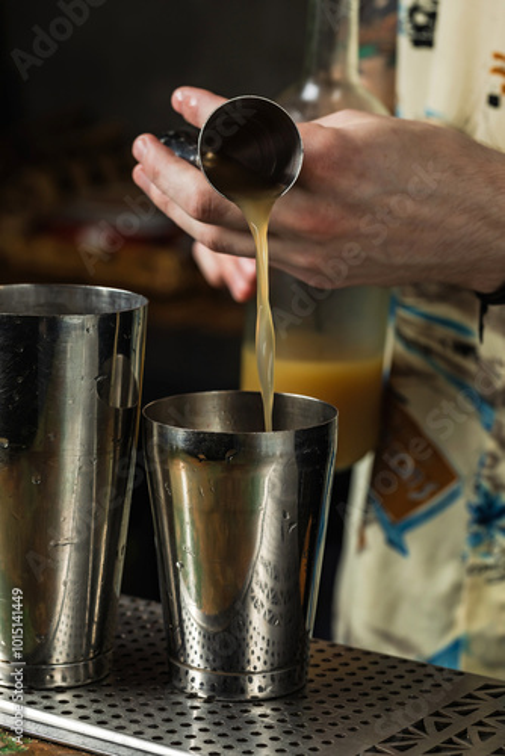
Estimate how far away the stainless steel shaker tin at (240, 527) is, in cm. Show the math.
Edge pixels: (240, 391), (240, 699)
True size ~ 14.6 cm
Apparent size = 699 - 391 = 308 px
Focal length ~ 2180 px
Distance from the camera = focal length * true size / apparent size = 2180 * 14.6 / 308 = 103.3 cm
